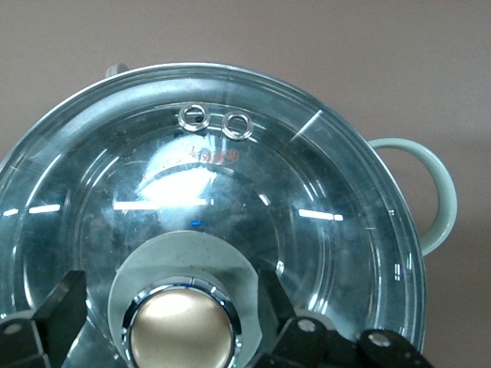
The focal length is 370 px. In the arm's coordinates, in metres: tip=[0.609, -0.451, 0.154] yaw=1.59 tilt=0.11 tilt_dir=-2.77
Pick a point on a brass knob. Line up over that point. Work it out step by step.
Brass knob: at (180, 328)
Going straight down, the gripper lands at: (171, 284)
Gap right in the image ≈ 0.006 m
Gap up in the image ≈ -0.006 m
Image right, in the arm's axes = (cos(yaw), sin(yaw)) = (cos(1.59), sin(1.59)) = (-0.019, 1.000)
Image up, in the arm's axes = (-sin(yaw), cos(yaw)) = (-1.000, -0.019)
Move = gap right × image right + gap up × image up = 0.006 × (-0.019, 1.000) + (-0.006) × (-1.000, -0.019) = (0.006, 0.006) m
New position = tip + move = (0.609, -0.451) + (0.006, 0.006) = (0.615, -0.445) m
Distance to move = √(0.006² + 0.006²) = 0.008 m
Lined up before moving (within 0.02 m)? 0.008 < 0.02, so yes
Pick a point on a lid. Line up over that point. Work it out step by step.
Lid: at (201, 190)
Going straight down, the gripper lands at: (171, 284)
Gap right in the image ≈ 0.014 m
Gap up in the image ≈ 0.037 m
Image right, in the arm's axes = (cos(yaw), sin(yaw)) = (cos(1.59), sin(1.59)) = (-0.019, 1.000)
Image up, in the arm's axes = (-sin(yaw), cos(yaw)) = (-1.000, -0.019)
Move = gap right × image right + gap up × image up = 0.014 × (-0.019, 1.000) + 0.037 × (-1.000, -0.019) = (-0.037, 0.013) m
New position = tip + move = (0.609, -0.451) + (-0.037, 0.013) = (0.572, -0.438) m
Distance to move = √((-0.037)² + 0.013²) = 0.039 m
Lined up before moving (within 0.02 m)? 0.039 ≥ 0.02, so no
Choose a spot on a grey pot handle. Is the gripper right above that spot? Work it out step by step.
Grey pot handle: at (445, 200)
Going straight down, the gripper lands at: (171, 284)
Gap right in the image ≈ 0.153 m
Gap up in the image ≈ 0.028 m
Image right, in the arm's axes = (cos(yaw), sin(yaw)) = (cos(1.59), sin(1.59)) = (-0.019, 1.000)
Image up, in the arm's axes = (-sin(yaw), cos(yaw)) = (-1.000, -0.019)
Move = gap right × image right + gap up × image up = 0.153 × (-0.019, 1.000) + 0.028 × (-1.000, -0.019) = (-0.031, 0.152) m
New position = tip + move = (0.609, -0.451) + (-0.031, 0.152) = (0.578, -0.299) m
Distance to move = √((-0.031)² + 0.152²) = 0.155 m
Lined up (within 0.02 m)? 0.155 ≥ 0.02, so no
